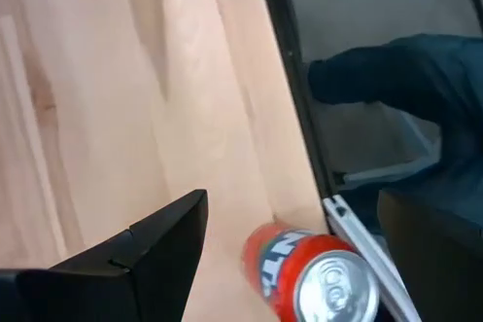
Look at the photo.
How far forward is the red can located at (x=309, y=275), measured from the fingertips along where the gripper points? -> approximately 56 millimeters
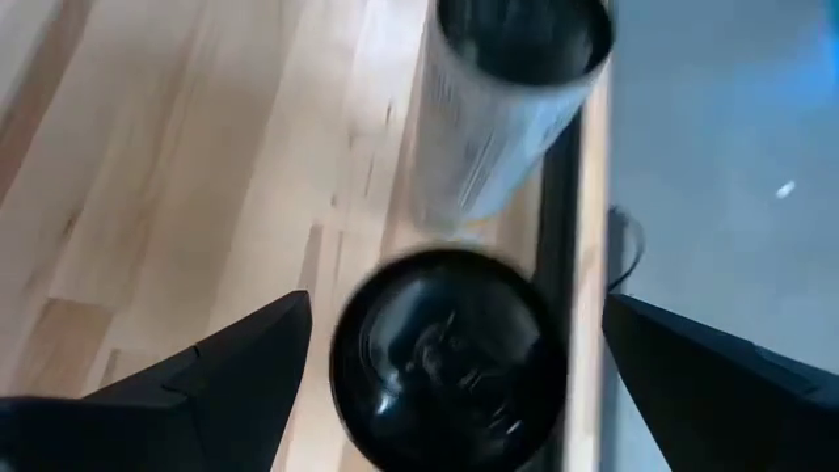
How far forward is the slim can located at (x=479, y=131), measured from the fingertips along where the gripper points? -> approximately 48 millimeters
